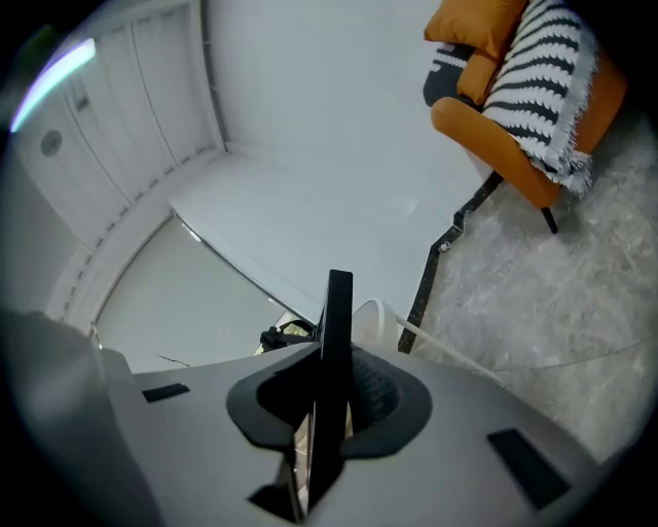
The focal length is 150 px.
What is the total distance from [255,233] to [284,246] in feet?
0.82

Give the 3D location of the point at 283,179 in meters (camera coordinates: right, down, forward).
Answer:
(-0.468, -0.811, 1.323)

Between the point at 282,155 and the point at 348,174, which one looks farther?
the point at 282,155

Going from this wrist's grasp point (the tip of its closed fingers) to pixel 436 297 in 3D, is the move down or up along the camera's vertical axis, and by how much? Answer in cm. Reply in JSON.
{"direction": "down", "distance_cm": 15.4}

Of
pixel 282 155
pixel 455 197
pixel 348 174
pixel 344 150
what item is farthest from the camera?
pixel 282 155

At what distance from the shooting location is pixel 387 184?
1084mm

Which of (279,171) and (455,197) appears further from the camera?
(279,171)

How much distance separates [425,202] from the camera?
40.21 inches

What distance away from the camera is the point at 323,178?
52.16 inches

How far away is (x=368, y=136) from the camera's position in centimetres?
87.3

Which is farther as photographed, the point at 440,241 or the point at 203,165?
the point at 203,165

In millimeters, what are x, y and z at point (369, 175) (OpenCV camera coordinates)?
(285, -701, 1096)

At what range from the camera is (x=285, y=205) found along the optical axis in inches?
45.84

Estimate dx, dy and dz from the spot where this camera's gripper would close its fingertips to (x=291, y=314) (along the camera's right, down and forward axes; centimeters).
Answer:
(-28.0, 28.5, 92.8)

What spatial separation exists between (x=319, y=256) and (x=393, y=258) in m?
0.51

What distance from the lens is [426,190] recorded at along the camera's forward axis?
0.96 m

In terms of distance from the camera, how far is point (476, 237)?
73.2 cm

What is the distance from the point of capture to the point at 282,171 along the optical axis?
138.5 cm

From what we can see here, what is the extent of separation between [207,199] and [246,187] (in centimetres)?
39.3

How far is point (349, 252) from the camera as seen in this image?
40.38 inches

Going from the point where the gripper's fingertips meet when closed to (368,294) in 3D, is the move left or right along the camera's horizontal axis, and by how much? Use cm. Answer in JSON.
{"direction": "right", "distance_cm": 22.1}

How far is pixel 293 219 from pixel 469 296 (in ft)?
3.85

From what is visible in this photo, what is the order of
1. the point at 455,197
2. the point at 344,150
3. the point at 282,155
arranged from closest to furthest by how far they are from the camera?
the point at 455,197 < the point at 344,150 < the point at 282,155

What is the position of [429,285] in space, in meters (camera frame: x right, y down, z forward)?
(0.691, 0.143, 1.011)

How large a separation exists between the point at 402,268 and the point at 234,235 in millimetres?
1211

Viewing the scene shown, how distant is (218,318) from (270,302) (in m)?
0.41

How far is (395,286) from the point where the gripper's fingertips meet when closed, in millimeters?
948
